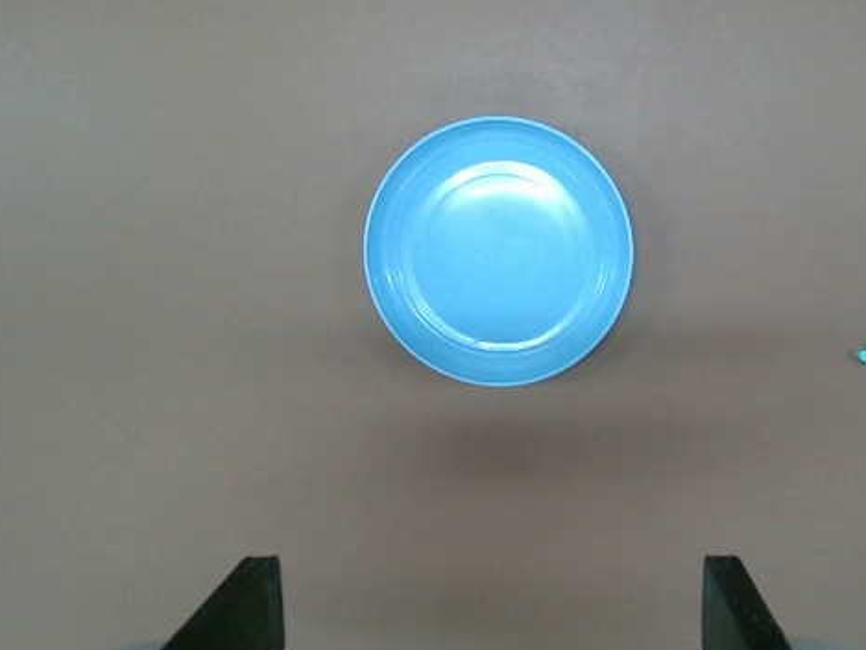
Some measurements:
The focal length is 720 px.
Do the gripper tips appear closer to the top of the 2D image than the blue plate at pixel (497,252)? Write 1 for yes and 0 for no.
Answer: 0
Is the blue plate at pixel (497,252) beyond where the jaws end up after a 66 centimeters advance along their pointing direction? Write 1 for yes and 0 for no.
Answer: 0
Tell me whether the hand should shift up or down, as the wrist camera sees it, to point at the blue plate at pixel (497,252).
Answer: Up
